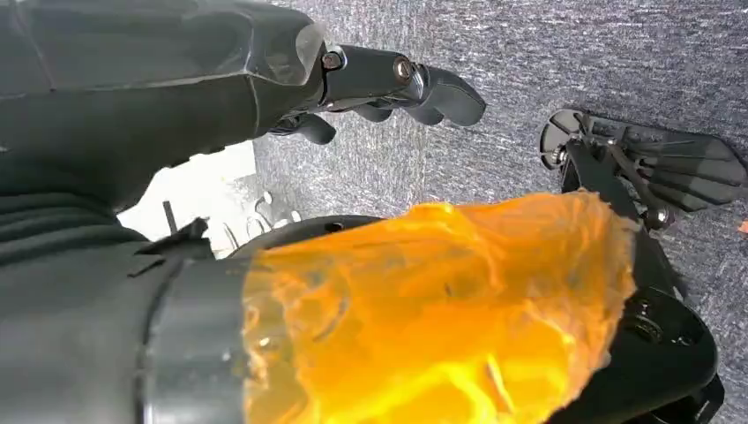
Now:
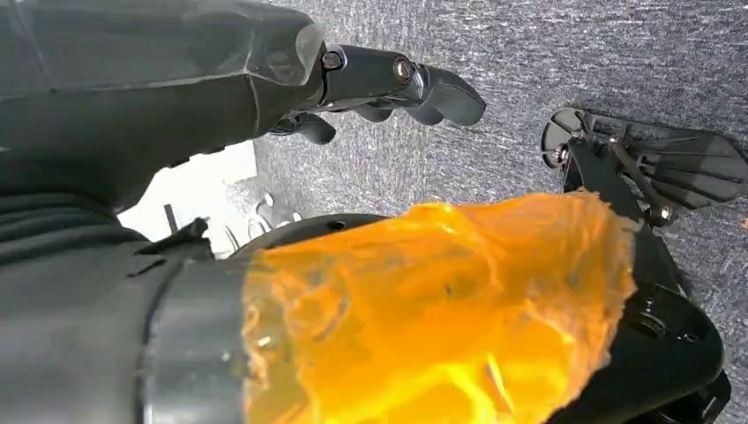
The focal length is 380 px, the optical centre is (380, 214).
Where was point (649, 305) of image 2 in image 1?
[645, 308]
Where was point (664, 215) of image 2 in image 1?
[661, 217]
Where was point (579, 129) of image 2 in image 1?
[578, 130]
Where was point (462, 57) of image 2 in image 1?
[462, 58]
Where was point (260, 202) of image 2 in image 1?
[259, 200]
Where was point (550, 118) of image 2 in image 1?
[549, 119]
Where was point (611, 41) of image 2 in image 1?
[611, 43]
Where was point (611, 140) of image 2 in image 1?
[609, 141]
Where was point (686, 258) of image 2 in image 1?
[683, 260]
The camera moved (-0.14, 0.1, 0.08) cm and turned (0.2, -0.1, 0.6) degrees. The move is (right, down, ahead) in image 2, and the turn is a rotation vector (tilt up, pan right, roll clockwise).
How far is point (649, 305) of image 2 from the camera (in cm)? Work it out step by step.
In image 1: (645, 308)
Lens distortion: small
Without the rotation = (645, 308) rotated by (-0.2, 0.1, -0.6) degrees = (647, 307)
Shift in x = 647 - 649 = -2 px, too small to triangulate
Estimated depth ~ 21.7 cm
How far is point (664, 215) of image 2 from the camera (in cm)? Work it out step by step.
In image 1: (661, 217)
Lens distortion: small
Without the rotation = (661, 217) rotated by (-0.2, 0.1, -0.6) degrees = (662, 215)
Shift in x = 662 - 664 = -2 px, too small to triangulate
Estimated depth ~ 31.7 cm
